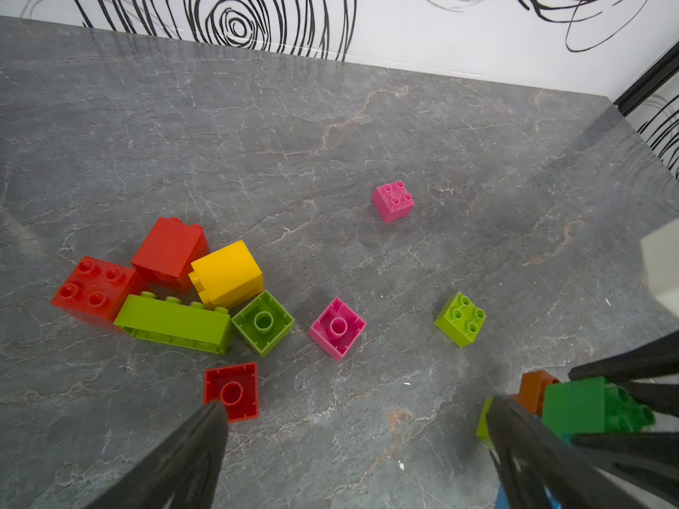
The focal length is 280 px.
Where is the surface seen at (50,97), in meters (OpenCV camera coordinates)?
(-0.273, -0.140, 0.286)

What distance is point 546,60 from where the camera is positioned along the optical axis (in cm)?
47.9

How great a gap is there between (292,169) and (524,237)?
11.20 inches

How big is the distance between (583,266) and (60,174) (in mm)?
546

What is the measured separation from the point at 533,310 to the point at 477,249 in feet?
0.27

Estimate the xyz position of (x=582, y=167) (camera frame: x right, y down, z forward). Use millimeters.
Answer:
(387, -129, 431)

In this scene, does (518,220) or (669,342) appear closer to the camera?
(669,342)

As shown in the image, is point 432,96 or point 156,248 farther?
point 432,96

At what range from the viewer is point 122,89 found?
0.31 m

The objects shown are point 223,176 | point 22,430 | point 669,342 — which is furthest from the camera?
point 223,176

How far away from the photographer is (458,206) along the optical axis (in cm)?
33.4

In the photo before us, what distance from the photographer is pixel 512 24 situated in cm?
42.3

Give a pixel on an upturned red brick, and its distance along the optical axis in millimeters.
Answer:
(232,390), 188 millimeters

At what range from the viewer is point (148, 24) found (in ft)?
1.16

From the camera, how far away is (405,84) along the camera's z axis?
426 mm

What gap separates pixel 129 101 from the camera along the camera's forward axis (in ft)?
1.00

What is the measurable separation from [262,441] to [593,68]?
2.503 feet

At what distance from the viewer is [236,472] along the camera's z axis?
18.5 centimetres
